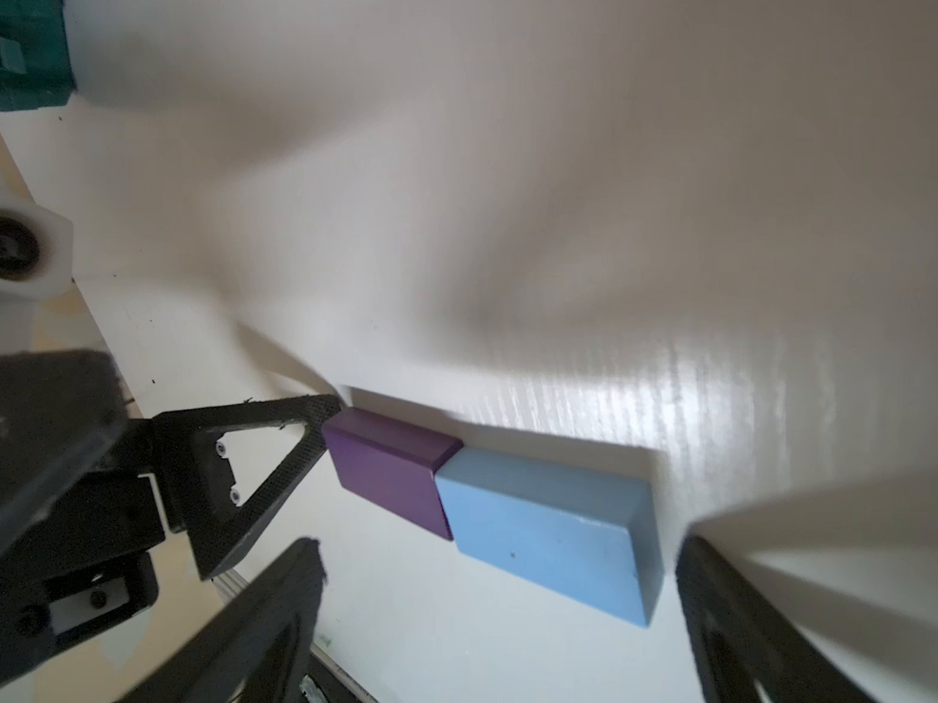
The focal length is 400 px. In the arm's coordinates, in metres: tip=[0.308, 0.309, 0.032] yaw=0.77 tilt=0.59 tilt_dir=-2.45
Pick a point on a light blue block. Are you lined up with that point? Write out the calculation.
Light blue block: at (548, 544)
Going straight down, the gripper lands at: (518, 535)
Gap right in the picture: about 0.008 m
Gap up in the picture: about 0.003 m
Picture right, in the arm's axes = (cos(yaw), sin(yaw)) = (cos(0.77), sin(0.77)) = (0.718, 0.696)
Picture up, in the arm's axes = (-sin(yaw), cos(yaw)) = (-0.696, 0.718)
Move = gap right * picture right + gap up * picture up = 0.008 * (0.718, 0.696) + 0.003 * (-0.696, 0.718) = (0.004, 0.008) m
New position = tip + move = (0.308, 0.309) + (0.004, 0.008) = (0.312, 0.317) m
Distance to move = sqrt(0.004^2 + 0.008^2) = 0.009 m
Lined up (within 0.02 m)? 0.009 < 0.02, so yes
